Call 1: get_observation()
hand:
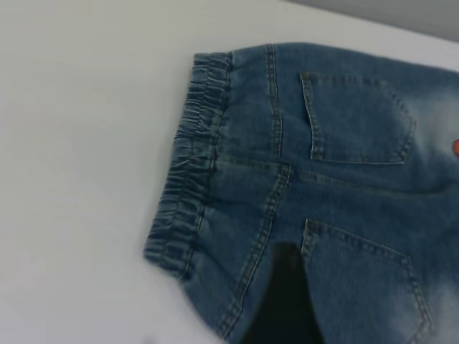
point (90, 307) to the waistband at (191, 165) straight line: 15 cm.
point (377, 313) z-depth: 41 cm.
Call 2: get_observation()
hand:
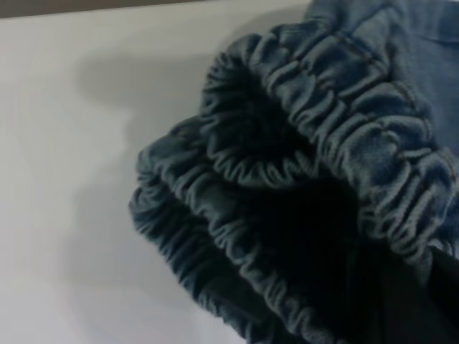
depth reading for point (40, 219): 26 cm.
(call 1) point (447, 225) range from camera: 45 cm.
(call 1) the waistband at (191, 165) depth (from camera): 43 cm.
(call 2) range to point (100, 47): 26 cm.
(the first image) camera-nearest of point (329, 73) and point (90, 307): Point (90, 307).
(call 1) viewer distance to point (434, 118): 53 cm.
